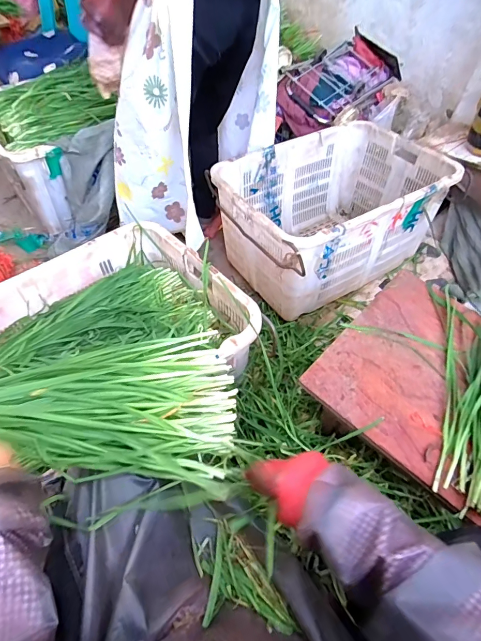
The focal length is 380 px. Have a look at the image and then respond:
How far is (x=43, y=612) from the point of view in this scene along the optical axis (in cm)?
32.4

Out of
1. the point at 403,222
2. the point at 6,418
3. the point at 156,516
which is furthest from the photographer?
the point at 403,222

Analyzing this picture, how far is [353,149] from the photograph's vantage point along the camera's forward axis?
1.491 metres

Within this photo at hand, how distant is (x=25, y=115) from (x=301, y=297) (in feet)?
3.396

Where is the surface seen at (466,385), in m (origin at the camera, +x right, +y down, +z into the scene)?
(0.403, 0.117, 0.670)

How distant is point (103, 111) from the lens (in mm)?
1245

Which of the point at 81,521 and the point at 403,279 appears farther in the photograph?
the point at 403,279

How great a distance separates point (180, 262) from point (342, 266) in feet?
1.697

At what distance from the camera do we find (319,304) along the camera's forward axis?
48.62 inches

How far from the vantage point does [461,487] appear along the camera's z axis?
558 millimetres

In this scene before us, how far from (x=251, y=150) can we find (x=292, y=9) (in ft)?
4.857

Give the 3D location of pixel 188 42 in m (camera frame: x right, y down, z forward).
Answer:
(-0.119, -0.628, 0.850)

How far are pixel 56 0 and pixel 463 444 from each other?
7.766ft

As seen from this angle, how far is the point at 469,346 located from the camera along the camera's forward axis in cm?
71.3

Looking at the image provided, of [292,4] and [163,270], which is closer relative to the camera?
[163,270]

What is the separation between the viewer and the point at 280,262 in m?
1.037

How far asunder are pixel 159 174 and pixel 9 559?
1000mm

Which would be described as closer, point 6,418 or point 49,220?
point 6,418

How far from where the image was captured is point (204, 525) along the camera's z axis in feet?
1.545

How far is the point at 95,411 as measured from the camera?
0.405 metres

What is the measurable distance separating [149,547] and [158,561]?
0.061ft

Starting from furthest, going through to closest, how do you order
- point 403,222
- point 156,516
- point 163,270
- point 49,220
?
point 49,220 → point 403,222 → point 163,270 → point 156,516

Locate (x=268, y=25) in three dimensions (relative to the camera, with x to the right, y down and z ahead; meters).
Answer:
(0.079, -0.839, 1.070)
